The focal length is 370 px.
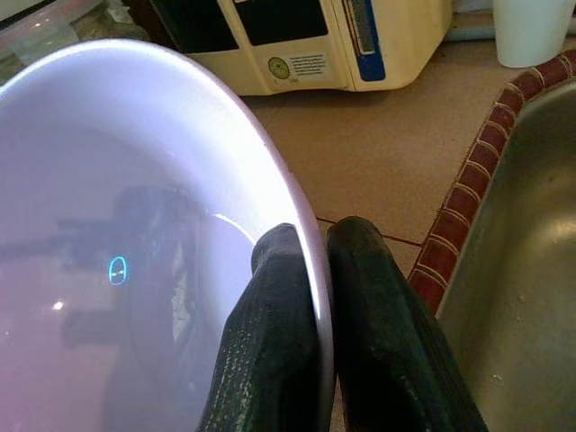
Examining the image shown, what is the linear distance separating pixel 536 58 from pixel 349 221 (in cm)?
24.1

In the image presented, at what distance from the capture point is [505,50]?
245 millimetres

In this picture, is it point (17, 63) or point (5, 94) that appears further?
point (17, 63)

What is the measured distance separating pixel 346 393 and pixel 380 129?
22.1 cm

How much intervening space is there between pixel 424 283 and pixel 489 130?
0.11m

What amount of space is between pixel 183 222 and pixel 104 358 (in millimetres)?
61

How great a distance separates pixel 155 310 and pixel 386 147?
6.94 inches

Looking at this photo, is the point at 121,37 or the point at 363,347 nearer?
the point at 363,347

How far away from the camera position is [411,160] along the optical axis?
226 millimetres

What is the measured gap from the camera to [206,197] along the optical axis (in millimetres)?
128

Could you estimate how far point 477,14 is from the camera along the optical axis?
0.30 meters

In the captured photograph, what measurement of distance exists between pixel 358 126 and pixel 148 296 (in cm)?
19.3

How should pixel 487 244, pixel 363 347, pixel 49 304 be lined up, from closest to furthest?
pixel 363 347 < pixel 49 304 < pixel 487 244

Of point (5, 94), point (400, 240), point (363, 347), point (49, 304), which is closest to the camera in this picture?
point (363, 347)

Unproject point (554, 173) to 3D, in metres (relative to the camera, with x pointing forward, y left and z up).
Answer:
(0.252, -0.188, 0.027)

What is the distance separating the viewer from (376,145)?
247mm

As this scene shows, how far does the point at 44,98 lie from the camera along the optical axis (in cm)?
10.5

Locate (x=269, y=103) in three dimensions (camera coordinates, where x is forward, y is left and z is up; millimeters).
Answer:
(342, 17, 103)

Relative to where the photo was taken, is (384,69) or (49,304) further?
(384,69)

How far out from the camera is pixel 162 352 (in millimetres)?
135

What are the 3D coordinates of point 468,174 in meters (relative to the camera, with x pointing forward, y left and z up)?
(0.204, -0.103, 0.021)

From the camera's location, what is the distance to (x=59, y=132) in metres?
0.12

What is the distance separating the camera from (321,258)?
6.8 centimetres
